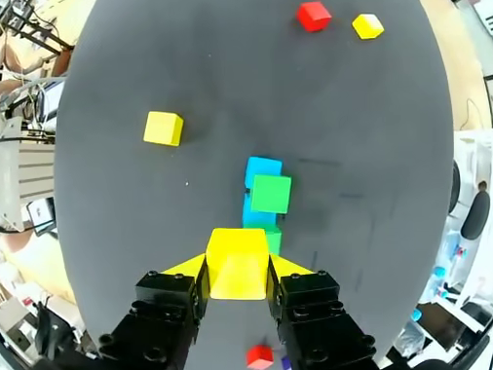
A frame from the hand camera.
Does the green cube seen at (271, 194) have a width larger than 7 cm? Answer yes or no. No
Give me the depth of the green cube seen at (271, 194). [cm] Number only. 16.5
Is it the yellow cube seen at (239, 263) or the blue cube seen at (263, 167) that's closer to the camera? yellow cube
